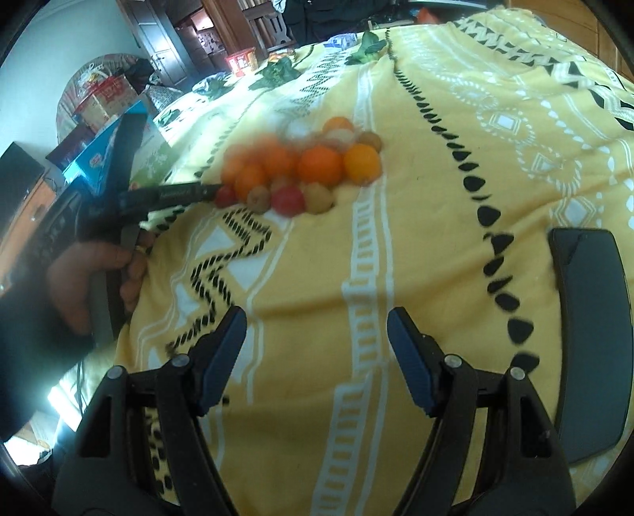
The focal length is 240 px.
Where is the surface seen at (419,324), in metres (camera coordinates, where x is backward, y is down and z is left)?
(-0.119, 0.039, -0.058)

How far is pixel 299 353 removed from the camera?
0.425 feet

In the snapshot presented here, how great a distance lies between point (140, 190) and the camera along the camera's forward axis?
159 mm

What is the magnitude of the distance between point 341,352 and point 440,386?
0.07m

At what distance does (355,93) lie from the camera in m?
0.33

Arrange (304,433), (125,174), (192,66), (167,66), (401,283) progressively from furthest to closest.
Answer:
(192,66) > (167,66) > (125,174) > (401,283) > (304,433)

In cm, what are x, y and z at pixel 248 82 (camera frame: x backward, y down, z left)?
(-63.8, -55.4, 21.0)

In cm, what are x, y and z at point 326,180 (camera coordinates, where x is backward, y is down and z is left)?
(-21.0, -6.4, -1.3)

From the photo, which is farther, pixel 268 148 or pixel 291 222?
pixel 268 148

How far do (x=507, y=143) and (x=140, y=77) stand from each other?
2.45 m

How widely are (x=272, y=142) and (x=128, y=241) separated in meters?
0.21

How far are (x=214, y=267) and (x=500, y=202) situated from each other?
22.5 centimetres

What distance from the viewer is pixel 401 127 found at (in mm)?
232

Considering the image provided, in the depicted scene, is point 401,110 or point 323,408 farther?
point 401,110

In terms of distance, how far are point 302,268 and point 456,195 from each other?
0.403 feet

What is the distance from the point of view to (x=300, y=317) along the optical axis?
0.14 m

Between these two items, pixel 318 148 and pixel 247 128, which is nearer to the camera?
pixel 318 148

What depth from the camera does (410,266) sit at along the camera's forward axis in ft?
0.45

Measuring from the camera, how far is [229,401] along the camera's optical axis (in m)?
0.11

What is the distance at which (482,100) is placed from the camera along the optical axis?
0.23 m

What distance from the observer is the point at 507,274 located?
0.11 m

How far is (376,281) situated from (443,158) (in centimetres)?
12.6

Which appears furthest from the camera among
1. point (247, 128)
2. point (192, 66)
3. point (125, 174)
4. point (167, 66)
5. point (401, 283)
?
point (192, 66)
